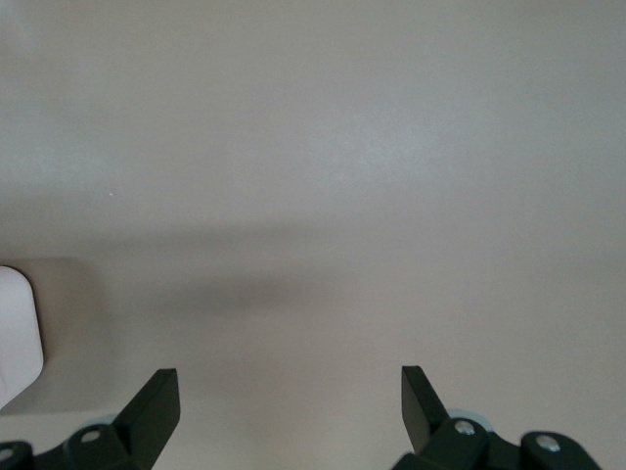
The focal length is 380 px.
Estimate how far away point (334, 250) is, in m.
0.57
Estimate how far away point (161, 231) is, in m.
0.57
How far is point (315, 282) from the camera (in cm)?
57.6
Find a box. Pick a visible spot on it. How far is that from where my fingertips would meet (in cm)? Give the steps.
Where the fingertips would meet: pixel (290, 374), depth ≈ 16.4 cm
Box: pixel (17, 334), depth ≈ 53.3 cm
Ahead = object depth - fingertip depth = 53.3 - 16.4 = 36.9 cm
Right of the fingertips ≈ -41.3 cm
Down from the fingertips ≈ 7.9 cm
Total distance = √(ahead² + right² + down²) = √(36.9² + (-41.3)² + 7.9²) = 55.9 cm
